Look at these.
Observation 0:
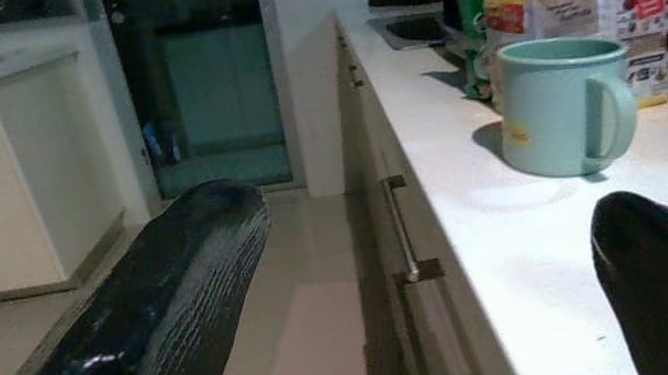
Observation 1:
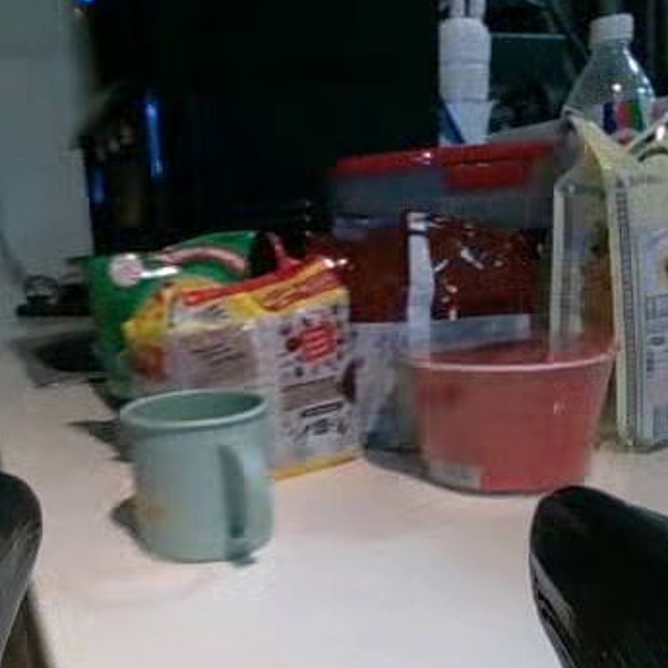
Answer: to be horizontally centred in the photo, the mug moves right.
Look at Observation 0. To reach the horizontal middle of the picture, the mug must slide left.
